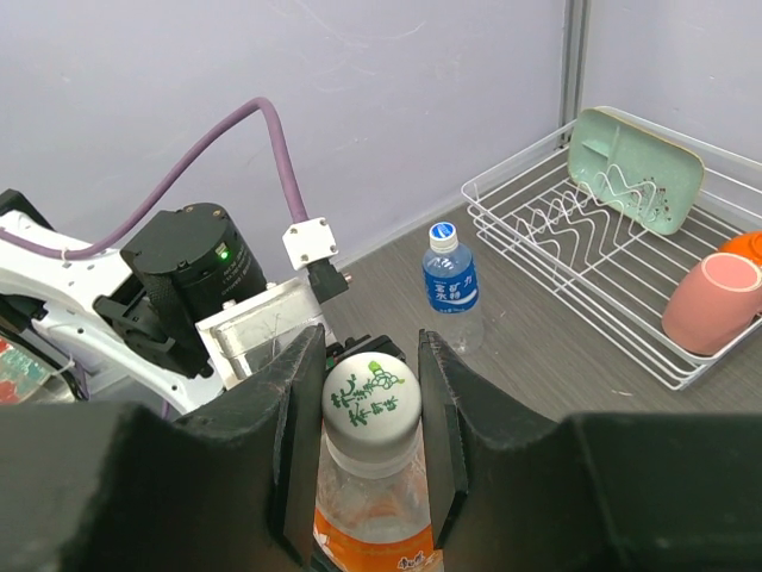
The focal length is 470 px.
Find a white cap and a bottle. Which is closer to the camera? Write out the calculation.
White cap: pixel (372, 392), depth ≈ 12.7 cm
Bottle: pixel (450, 279), depth ≈ 53.6 cm
Comparison: 12.7 < 53.6
Closer: white cap
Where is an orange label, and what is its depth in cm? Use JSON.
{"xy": [353, 554], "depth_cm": 15.9}
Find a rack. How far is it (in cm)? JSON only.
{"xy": [614, 271], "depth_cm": 66.8}
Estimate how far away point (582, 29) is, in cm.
79.7
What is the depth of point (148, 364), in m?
0.477
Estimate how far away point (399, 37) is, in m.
0.687
